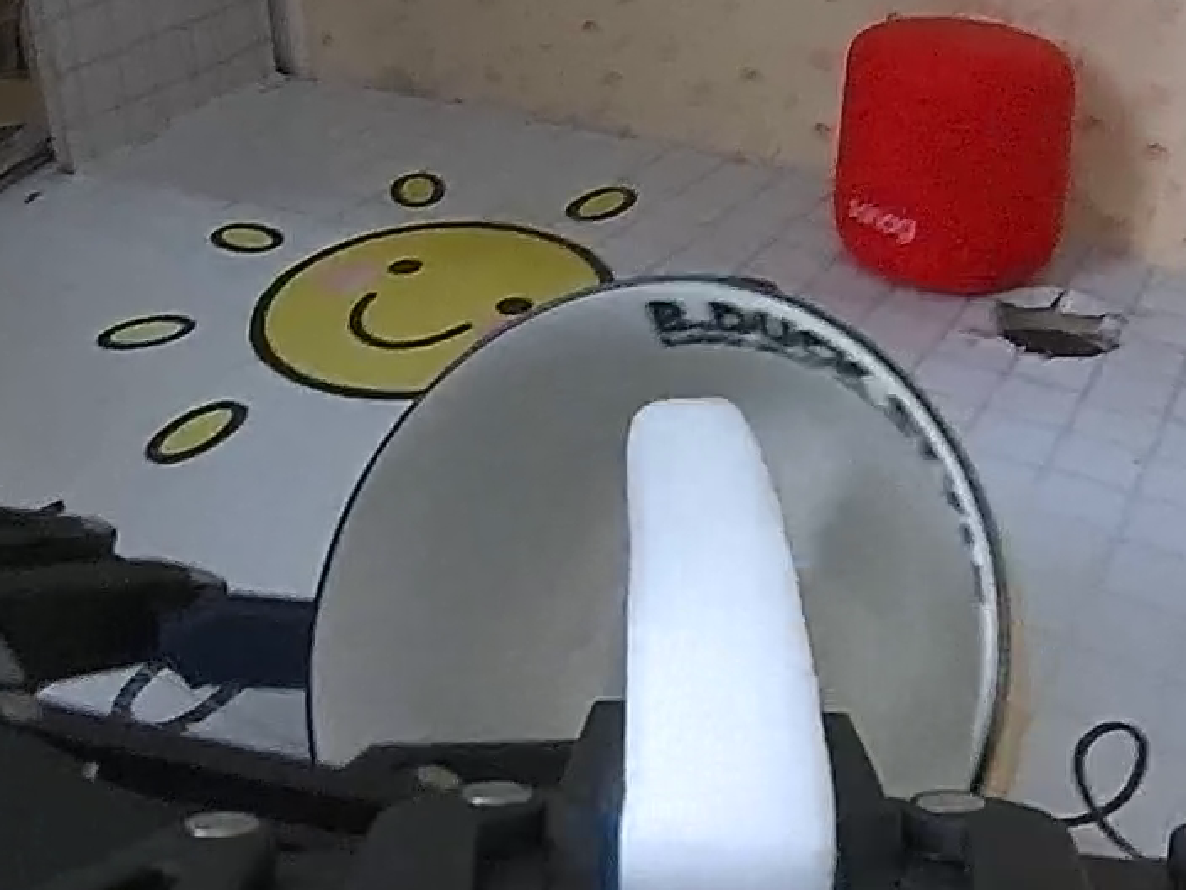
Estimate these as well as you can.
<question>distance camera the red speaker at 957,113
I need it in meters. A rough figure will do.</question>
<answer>The red speaker at 957,113 sits about 0.38 meters away.</answer>
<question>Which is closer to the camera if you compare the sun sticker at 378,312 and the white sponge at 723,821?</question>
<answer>That's the white sponge.</answer>
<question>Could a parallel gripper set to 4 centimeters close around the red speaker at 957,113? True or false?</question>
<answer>False.</answer>
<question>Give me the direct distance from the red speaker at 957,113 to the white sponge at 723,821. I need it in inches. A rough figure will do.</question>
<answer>I'd say 13 inches.</answer>
